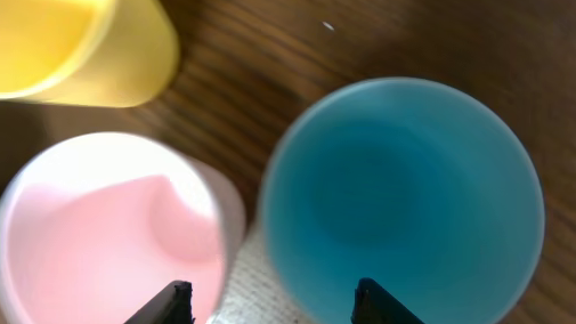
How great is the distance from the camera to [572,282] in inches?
7.20

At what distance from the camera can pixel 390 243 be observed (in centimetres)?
17.9

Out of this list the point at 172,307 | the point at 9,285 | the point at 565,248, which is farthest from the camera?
the point at 565,248

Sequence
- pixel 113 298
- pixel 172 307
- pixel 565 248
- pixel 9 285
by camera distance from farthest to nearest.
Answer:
pixel 565 248
pixel 113 298
pixel 9 285
pixel 172 307

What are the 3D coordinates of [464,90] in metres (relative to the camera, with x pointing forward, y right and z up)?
(0.187, 0.086, 0.035)

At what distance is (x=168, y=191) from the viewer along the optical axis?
0.17 metres

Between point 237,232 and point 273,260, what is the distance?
0.274 ft

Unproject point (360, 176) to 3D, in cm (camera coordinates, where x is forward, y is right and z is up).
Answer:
(18.6, 3.6, -0.7)

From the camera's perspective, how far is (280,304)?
0.19 meters

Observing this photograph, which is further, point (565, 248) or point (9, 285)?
point (565, 248)

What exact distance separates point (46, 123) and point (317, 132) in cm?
16.9

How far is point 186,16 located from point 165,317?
0.551 feet

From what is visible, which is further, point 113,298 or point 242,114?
point 242,114

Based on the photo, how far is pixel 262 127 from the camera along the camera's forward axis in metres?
0.19

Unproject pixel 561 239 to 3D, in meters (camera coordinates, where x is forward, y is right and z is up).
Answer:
(0.183, 0.130, -0.037)

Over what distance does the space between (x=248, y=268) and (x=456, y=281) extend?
104 mm

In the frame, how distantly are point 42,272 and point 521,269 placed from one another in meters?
0.15

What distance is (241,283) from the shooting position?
0.19 m

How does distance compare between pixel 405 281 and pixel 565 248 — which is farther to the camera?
pixel 565 248

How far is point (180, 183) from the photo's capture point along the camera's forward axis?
0.17 metres

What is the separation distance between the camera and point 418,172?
0.17 m

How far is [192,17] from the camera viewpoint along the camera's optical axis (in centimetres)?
19.6

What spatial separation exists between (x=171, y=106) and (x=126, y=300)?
0.10 metres
